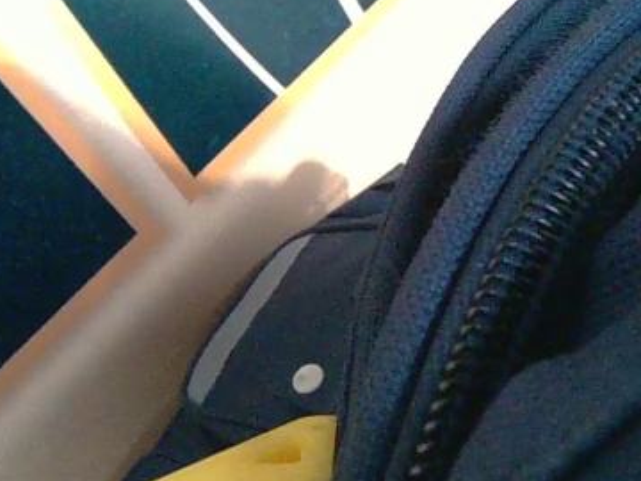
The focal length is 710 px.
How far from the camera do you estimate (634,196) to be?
7.9 cm

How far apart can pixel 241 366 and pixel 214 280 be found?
94 millimetres

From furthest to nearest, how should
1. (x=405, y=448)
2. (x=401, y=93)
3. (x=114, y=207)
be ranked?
(x=401, y=93)
(x=114, y=207)
(x=405, y=448)

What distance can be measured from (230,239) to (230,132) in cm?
6.6

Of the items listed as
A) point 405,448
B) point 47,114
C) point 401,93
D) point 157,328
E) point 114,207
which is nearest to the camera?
point 405,448

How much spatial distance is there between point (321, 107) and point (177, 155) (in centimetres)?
10.2

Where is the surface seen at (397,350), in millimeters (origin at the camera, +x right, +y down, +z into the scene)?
(8, 12, 76)

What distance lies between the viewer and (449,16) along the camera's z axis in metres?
0.484

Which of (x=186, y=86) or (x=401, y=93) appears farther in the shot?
(x=401, y=93)

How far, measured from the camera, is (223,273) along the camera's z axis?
0.430m

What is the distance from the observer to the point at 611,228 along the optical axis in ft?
0.253

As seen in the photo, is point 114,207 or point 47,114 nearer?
point 47,114

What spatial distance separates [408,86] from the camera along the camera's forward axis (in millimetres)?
481

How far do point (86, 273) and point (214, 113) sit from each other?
10.8 centimetres

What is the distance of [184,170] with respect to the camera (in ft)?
1.267

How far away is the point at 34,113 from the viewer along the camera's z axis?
32.2 cm

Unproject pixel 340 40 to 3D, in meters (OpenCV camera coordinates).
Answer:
(0.013, -0.123, 0.428)

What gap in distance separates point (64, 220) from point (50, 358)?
7.6 cm

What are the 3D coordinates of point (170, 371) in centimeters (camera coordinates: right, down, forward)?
(-8.9, 7.8, 42.9)

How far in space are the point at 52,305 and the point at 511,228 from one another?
1.078 feet

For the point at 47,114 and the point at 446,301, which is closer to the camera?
the point at 446,301

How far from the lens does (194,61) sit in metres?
0.366

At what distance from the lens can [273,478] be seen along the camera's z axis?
77 mm
